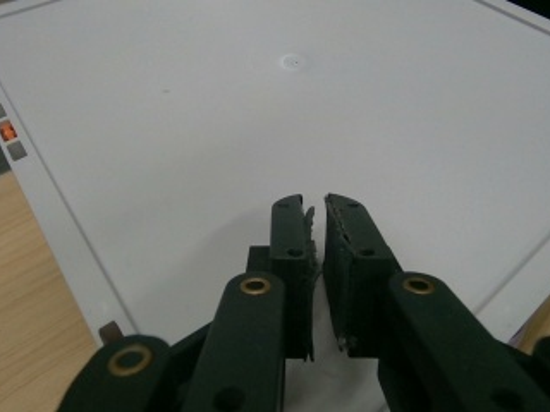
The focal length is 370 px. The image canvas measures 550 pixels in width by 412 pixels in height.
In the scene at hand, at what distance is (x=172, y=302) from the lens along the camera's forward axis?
0.102m

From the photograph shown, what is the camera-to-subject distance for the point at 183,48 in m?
0.173

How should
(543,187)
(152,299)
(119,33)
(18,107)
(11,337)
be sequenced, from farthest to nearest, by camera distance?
(11,337) → (119,33) → (18,107) → (543,187) → (152,299)

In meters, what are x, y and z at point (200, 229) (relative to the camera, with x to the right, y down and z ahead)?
(-0.023, 0.007, 0.116)

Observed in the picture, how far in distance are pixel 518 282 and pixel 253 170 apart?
0.286 ft

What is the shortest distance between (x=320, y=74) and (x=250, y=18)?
0.186ft

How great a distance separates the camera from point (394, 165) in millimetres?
132

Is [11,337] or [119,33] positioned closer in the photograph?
[119,33]

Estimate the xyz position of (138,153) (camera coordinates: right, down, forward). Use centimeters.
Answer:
(-4.9, -1.9, 13.5)

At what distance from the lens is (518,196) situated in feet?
0.408

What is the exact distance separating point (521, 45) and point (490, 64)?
0.025 metres

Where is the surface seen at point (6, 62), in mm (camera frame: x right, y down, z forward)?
(-120, -64, 166)

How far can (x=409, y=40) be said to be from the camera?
0.179 meters

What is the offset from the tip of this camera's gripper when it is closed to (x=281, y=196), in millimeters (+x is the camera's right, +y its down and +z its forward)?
(-8, -10, -4)

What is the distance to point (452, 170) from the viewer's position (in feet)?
0.430

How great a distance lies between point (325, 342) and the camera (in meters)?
0.083

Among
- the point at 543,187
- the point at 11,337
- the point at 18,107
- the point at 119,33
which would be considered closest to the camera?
the point at 543,187

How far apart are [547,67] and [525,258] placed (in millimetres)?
108

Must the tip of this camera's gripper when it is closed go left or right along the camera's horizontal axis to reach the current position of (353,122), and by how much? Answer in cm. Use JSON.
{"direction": "right", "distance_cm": 2.0}

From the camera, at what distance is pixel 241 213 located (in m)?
0.117

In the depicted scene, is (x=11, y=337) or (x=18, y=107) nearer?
(x=18, y=107)

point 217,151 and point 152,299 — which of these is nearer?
point 152,299

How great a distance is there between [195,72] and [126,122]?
0.039 metres

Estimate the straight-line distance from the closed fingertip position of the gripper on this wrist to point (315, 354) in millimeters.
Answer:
40

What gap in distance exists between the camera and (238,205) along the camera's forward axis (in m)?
0.121

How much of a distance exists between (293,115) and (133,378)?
11.6cm

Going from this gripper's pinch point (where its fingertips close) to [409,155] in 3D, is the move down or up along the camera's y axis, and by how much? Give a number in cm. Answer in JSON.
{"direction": "up", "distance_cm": 2.6}
